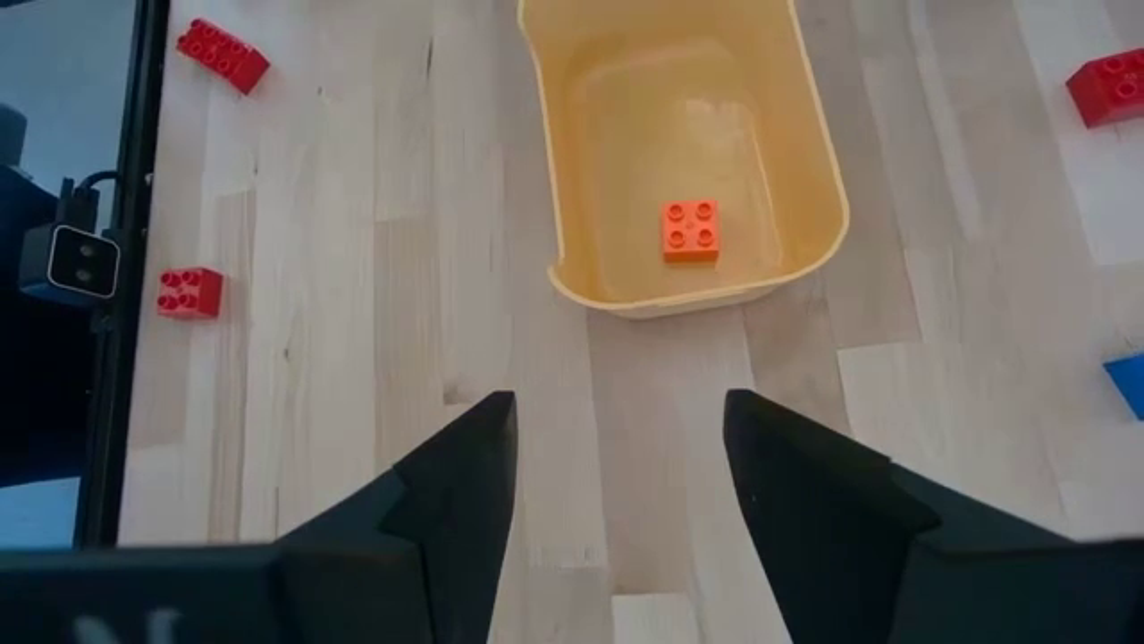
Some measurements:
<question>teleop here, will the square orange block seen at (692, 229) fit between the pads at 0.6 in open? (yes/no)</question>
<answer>no</answer>
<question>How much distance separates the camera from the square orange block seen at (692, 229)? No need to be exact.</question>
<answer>It's roughly 13 in from the lens.</answer>
